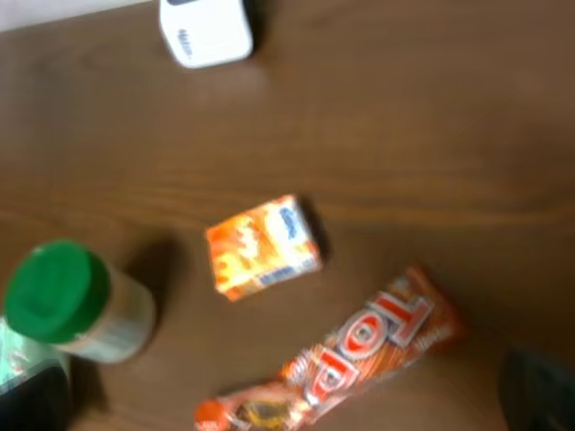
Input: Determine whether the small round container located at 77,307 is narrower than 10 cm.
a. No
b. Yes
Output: b.
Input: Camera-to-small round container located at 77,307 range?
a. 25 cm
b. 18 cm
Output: a.
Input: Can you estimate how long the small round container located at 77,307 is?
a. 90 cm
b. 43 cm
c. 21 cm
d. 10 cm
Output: d.
